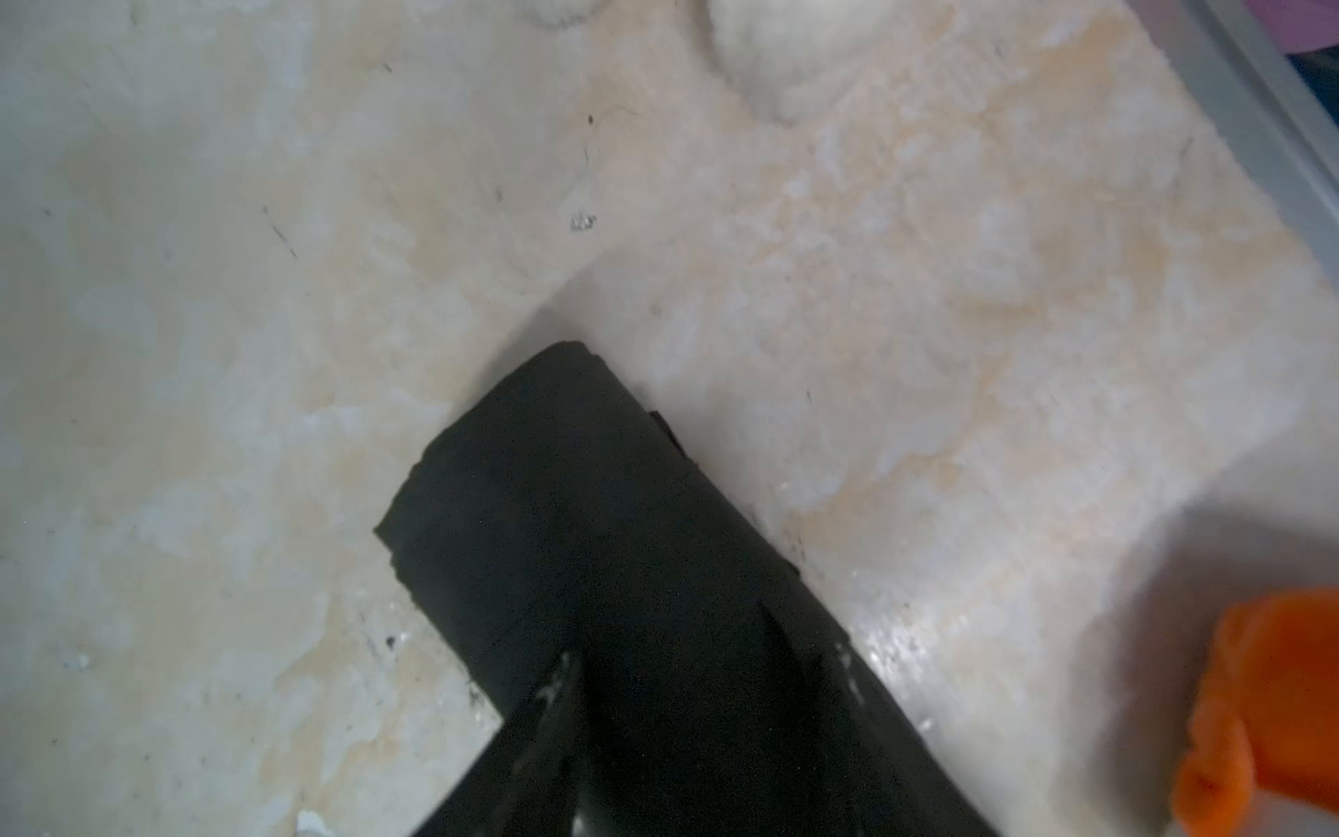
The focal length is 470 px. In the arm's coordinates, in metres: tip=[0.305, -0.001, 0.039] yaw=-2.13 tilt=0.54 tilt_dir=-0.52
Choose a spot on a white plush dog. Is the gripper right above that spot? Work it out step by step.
White plush dog: pixel (788, 44)
Spot straight below the gripper: (689, 676)
Offset right in the picture ≈ 0.023 m
Offset up in the picture ≈ 0.139 m
Picture right, in the arm's axes = (cos(yaw), sin(yaw)) = (cos(-2.13), sin(-2.13)) = (-0.531, -0.848)
Picture up, in the arm's axes = (-sin(yaw), cos(yaw)) = (0.848, -0.531)
Move = offset right × picture right + offset up × picture up = 0.023 × (-0.531, -0.848) + 0.139 × (0.848, -0.531) = (0.106, -0.093) m
Goal = tip + move = (0.305, -0.001) + (0.106, -0.093) = (0.411, -0.094) m
Length of the move = √(0.106² + (-0.093)²) = 0.141 m
Lined up (within 0.02 m)? 0.141 ≥ 0.02, so no
